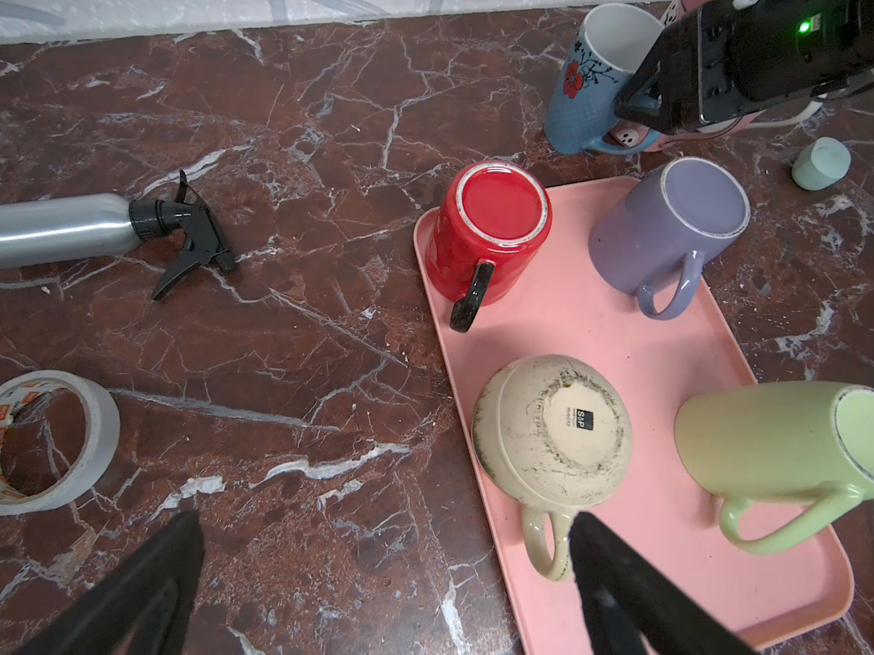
Prompt: Distance between end-effector fingertips and the red mug at (494, 222), in cm? Format: JSON
Response: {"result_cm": 23}

